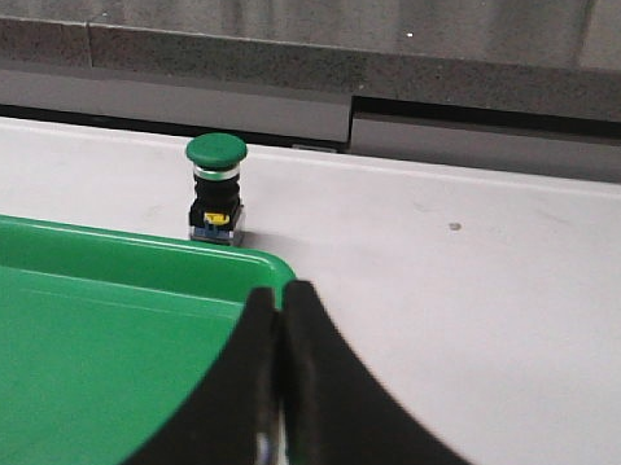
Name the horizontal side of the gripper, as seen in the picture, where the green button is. left
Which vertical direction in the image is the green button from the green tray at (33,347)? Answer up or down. up
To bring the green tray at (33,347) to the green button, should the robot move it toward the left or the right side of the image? right
